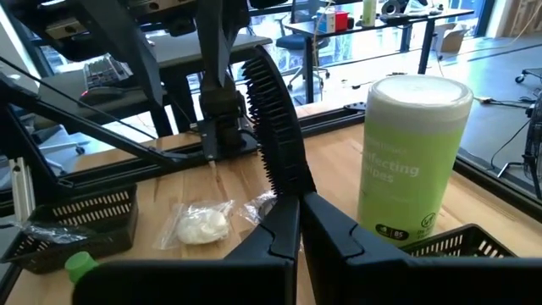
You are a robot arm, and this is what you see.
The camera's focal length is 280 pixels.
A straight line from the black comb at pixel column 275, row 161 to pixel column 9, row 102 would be 529 mm long.
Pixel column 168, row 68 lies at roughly 864 mm from the camera.
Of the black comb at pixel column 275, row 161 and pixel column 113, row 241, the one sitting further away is pixel column 113, row 241.
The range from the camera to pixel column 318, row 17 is 2147 mm.
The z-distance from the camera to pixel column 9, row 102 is 427 mm.
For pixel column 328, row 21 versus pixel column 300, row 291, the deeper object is pixel column 328, row 21.
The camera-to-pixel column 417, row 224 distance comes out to 337 mm.
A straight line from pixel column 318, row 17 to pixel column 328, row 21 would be 132 mm long.
